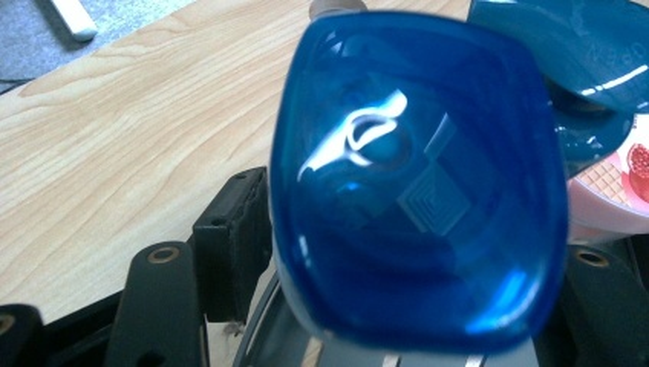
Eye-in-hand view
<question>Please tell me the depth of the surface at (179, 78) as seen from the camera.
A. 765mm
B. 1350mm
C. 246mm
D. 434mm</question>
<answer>C.</answer>
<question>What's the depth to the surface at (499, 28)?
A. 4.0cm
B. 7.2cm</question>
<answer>B.</answer>
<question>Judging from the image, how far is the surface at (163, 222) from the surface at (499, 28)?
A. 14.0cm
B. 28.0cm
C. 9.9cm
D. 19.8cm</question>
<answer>D.</answer>
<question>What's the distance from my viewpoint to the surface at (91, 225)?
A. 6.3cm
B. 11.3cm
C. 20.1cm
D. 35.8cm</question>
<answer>C.</answer>
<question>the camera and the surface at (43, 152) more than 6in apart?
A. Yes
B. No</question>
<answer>A.</answer>
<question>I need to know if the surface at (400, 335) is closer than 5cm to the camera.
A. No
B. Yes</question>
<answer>A.</answer>
